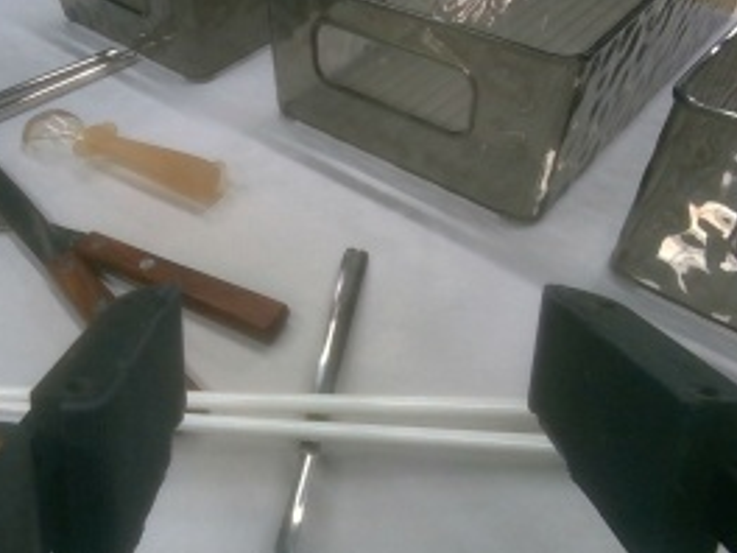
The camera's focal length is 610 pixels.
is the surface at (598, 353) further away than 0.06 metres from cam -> yep
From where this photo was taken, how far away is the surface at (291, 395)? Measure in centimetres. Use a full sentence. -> From the lens, the surface at (291, 395) is about 20.5 centimetres away.
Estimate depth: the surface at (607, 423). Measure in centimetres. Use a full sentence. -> Seen from the camera, the surface at (607, 423) lies at a depth of 8.6 centimetres.
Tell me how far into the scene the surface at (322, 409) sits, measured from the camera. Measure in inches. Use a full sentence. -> From the lens, the surface at (322, 409) is about 7.9 inches away.
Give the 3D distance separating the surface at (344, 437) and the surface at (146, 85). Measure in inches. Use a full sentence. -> Measured point to point, the surface at (344, 437) and the surface at (146, 85) are 10.0 inches apart.
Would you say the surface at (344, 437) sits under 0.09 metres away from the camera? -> nope
